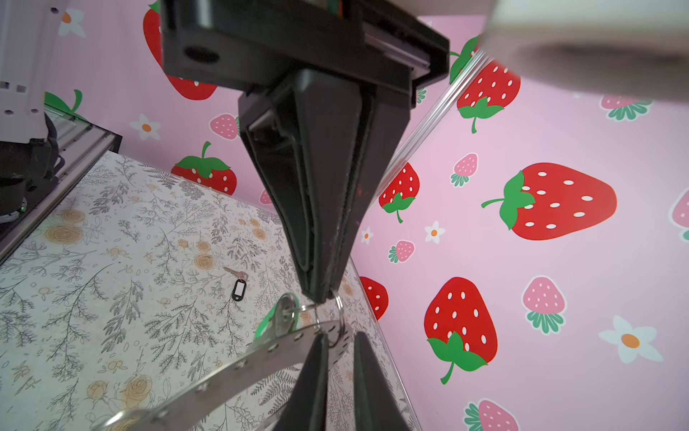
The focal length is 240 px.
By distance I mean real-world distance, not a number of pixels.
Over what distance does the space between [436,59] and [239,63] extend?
0.272 feet

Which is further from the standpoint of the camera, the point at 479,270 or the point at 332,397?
the point at 479,270

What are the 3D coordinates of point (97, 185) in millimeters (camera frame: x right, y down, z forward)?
(-472, -45, 467)

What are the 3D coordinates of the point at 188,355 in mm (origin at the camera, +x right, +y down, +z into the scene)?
(-227, 204, 360)

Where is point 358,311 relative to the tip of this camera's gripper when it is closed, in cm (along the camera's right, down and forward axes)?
(5.2, 22.1, 59.8)

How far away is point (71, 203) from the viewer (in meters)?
0.412

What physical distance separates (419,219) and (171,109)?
730 millimetres

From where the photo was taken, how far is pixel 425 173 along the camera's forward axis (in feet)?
2.583

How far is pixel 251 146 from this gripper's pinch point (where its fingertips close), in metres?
0.088

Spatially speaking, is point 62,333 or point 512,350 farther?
point 512,350

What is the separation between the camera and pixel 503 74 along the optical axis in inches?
27.06

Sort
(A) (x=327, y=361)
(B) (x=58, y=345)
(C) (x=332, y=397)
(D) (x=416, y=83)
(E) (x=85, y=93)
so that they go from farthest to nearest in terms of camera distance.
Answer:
(E) (x=85, y=93) → (C) (x=332, y=397) → (B) (x=58, y=345) → (D) (x=416, y=83) → (A) (x=327, y=361)

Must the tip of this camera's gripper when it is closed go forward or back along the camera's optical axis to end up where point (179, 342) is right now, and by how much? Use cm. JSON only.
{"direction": "forward", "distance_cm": 27.3}

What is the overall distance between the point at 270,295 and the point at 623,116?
31.15 inches

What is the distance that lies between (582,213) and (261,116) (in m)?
0.632

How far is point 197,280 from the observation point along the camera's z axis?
0.456 metres

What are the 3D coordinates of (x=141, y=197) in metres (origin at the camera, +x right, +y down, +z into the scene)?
(-0.421, -0.024, 0.509)

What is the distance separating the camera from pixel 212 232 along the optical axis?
56.3 centimetres

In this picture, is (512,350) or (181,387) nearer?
(181,387)

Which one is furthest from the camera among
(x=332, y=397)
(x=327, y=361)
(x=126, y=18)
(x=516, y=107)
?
(x=516, y=107)

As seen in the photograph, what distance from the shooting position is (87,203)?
0.429 meters

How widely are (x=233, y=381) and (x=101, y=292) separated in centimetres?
41.1

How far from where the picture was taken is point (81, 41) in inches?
19.25

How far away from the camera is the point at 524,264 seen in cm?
51.4

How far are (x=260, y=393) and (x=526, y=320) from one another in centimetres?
51.4

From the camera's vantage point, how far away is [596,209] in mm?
457

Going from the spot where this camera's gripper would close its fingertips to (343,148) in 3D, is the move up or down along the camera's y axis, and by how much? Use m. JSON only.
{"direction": "up", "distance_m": 0.069}
